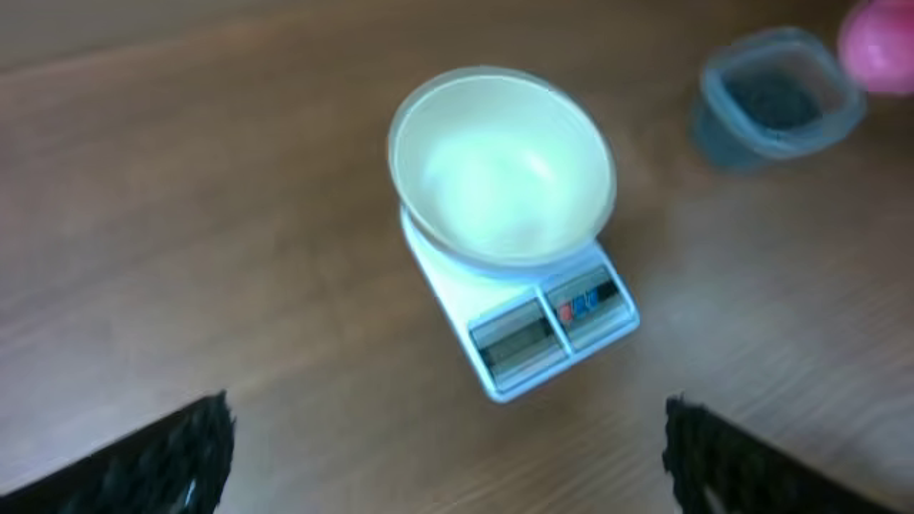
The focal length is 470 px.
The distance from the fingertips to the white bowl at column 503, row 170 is 13.3 in.
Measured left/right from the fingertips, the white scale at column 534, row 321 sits 2.5 in right.
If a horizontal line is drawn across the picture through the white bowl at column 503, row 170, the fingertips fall below it.
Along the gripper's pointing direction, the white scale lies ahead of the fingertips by 9.9 in.
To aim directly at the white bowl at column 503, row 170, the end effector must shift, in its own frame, down.
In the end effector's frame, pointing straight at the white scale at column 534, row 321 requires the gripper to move down.
